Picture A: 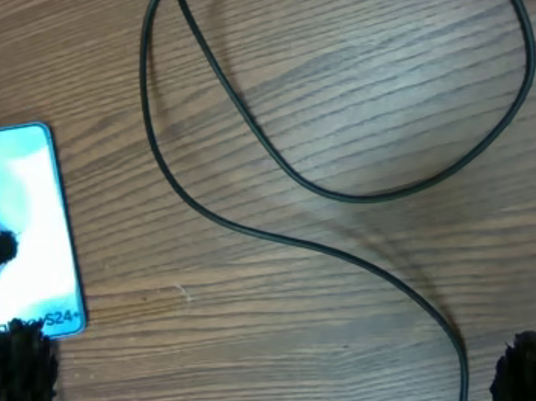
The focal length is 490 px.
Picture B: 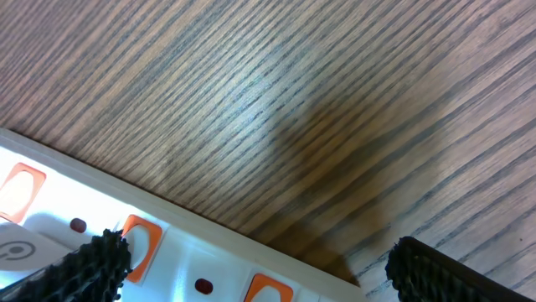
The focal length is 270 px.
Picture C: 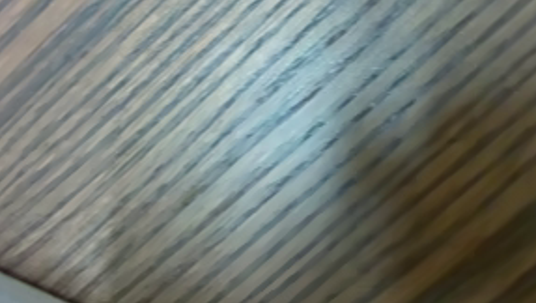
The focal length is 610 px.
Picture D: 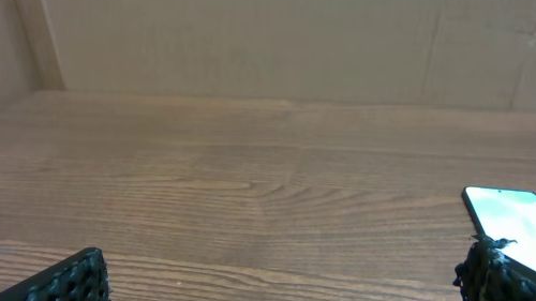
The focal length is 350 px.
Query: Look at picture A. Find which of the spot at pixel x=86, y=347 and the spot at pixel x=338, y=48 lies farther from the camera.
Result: The spot at pixel x=86, y=347 is further away.
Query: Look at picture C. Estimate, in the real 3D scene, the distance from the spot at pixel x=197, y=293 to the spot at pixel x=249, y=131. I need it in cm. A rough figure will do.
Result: About 3 cm, straight-line.
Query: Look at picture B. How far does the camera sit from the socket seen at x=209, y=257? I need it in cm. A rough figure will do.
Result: It's roughly 10 cm from the lens.
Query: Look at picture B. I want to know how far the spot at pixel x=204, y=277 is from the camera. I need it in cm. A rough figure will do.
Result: The camera is 10 cm from the spot at pixel x=204, y=277.
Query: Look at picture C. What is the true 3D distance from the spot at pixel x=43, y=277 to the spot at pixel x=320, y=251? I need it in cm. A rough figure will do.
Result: 6 cm
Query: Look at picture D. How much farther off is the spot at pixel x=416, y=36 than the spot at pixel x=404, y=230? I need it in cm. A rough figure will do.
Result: 20 cm.
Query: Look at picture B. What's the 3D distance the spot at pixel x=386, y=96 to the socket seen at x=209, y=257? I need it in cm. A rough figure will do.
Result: That's roughly 9 cm.
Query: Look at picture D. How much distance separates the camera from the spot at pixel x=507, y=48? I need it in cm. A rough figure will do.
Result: It's about 53 cm away.
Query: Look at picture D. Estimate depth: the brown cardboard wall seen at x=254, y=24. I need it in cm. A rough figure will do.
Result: Close to 57 cm.
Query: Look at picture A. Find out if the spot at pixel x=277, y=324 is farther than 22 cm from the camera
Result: yes
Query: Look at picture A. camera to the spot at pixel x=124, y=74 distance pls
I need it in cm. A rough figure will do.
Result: About 35 cm.
